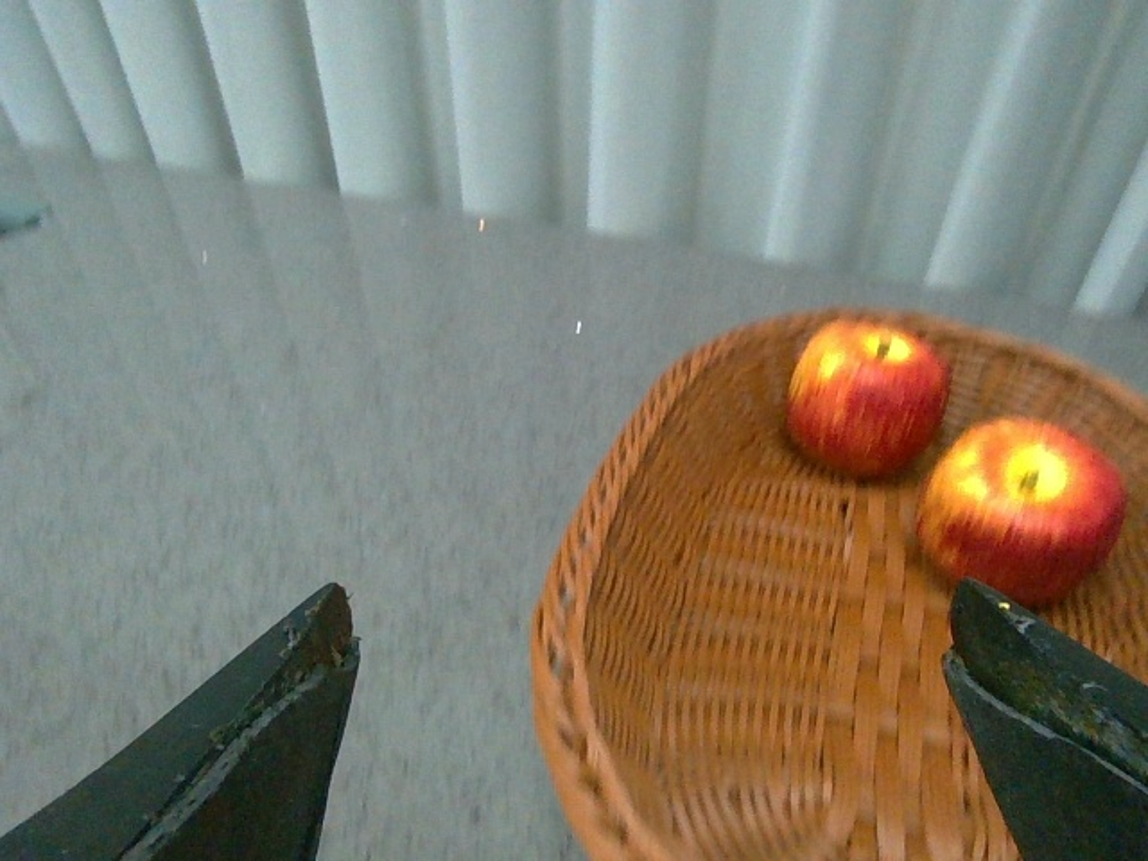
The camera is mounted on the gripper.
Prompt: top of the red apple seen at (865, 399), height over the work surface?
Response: It reaches 8 centimetres.

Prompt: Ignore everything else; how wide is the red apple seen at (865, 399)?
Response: I'd say 7 centimetres.

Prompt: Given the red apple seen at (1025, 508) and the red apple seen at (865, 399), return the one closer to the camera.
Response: It's the red apple seen at (1025, 508).

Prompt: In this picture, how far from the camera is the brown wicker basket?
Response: The brown wicker basket sits about 29 centimetres away.

